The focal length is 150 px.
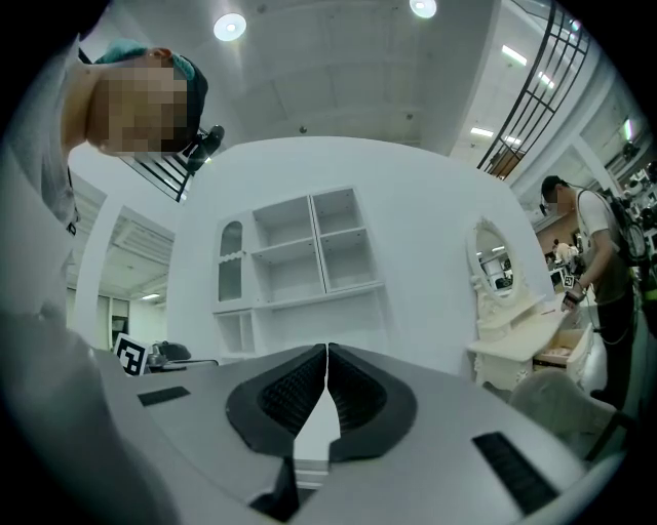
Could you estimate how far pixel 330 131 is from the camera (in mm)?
3641

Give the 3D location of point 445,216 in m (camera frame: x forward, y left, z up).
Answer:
(1.022, -0.920, 0.394)

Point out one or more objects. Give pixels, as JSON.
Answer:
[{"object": "dressing table", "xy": [507, 309]}]

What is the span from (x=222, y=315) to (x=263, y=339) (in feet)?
0.916

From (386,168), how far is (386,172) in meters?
0.060

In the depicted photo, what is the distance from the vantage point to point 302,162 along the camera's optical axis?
138.8 cm

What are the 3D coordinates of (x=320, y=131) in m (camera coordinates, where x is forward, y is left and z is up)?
(3.615, 0.208, 3.874)

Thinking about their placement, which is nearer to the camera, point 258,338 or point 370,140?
point 258,338

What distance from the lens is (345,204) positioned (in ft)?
3.382

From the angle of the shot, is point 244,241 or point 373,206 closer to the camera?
point 244,241

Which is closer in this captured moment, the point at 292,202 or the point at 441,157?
the point at 292,202

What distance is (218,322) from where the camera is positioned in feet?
2.517

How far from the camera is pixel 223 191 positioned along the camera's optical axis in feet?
4.774

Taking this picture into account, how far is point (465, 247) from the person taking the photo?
3.063 ft

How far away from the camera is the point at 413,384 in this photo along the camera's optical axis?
0.053m

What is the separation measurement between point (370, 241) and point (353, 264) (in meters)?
0.256

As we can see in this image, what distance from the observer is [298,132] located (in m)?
3.564

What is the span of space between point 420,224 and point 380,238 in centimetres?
34.2
